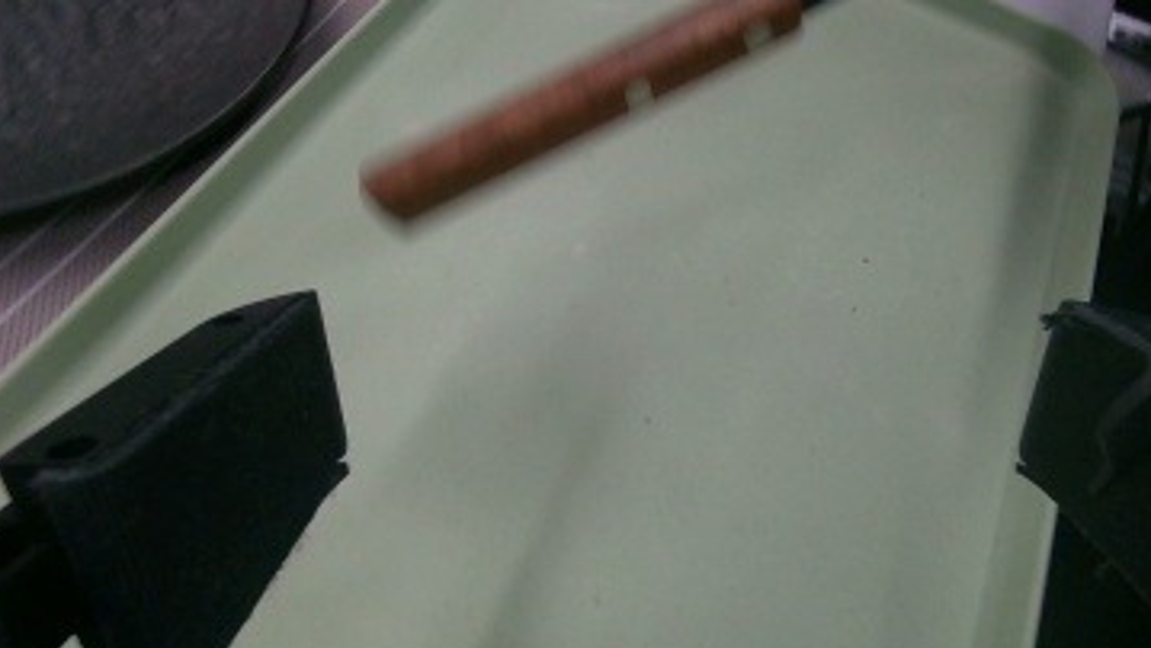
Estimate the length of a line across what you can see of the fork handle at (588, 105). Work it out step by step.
Physical span ≈ 1.3 cm
Edges: (570, 68), (599, 126)
Span in pixels = √((599 − 570)² + (126 − 68)²) = 65 px
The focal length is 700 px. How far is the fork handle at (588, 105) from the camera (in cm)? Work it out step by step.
Depth = focal length × physical span ÷ span in pixels = 700 × 1.3 ÷ 65 = 14.0 cm
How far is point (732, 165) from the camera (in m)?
0.252
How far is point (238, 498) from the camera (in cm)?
7.0
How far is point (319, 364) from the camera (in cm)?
8.3
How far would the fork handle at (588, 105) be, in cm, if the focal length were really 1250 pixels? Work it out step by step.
Depth = focal length × physical span ÷ span in pixels = 1250 × 1.3 ÷ 65 = 25.0 cm
